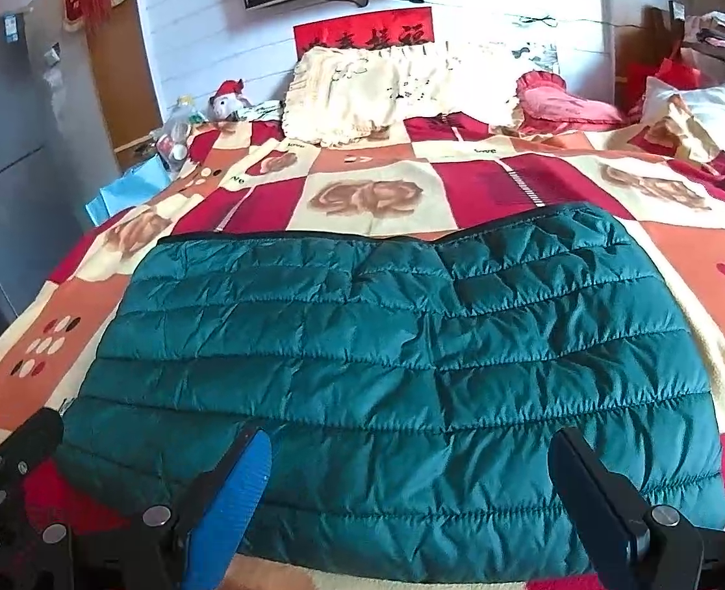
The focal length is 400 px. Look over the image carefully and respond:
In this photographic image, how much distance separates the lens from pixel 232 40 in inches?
49.39

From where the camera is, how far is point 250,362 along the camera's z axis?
22.4 cm

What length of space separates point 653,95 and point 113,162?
2.183 metres

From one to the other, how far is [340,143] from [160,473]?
110.9cm

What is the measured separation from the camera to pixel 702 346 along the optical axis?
0.850 feet

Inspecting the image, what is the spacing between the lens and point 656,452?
14.2 cm

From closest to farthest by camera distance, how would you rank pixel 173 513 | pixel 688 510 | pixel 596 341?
pixel 173 513
pixel 688 510
pixel 596 341

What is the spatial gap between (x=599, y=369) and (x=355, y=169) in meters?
0.711

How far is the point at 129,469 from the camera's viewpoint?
0.206 m

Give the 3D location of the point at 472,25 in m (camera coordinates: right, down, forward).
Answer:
(0.345, -0.934, 1.108)

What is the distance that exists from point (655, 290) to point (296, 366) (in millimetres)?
231

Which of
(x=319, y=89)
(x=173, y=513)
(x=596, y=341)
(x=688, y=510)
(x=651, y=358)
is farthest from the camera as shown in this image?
(x=319, y=89)

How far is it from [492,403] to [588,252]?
0.140m

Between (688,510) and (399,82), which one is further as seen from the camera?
(399,82)

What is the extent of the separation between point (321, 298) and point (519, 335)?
0.410ft

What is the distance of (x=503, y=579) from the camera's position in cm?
14.8

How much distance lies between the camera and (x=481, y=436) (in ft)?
0.581

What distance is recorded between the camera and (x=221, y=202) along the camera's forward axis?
0.785m

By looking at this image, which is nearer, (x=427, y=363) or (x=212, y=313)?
(x=427, y=363)

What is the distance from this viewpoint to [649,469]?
0.139m

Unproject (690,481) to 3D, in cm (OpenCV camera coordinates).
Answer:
(16.0, 8.9, 13.0)

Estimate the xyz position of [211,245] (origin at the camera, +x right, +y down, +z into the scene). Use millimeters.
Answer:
(-134, -45, 335)

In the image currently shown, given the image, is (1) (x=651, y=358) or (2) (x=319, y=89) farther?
(2) (x=319, y=89)
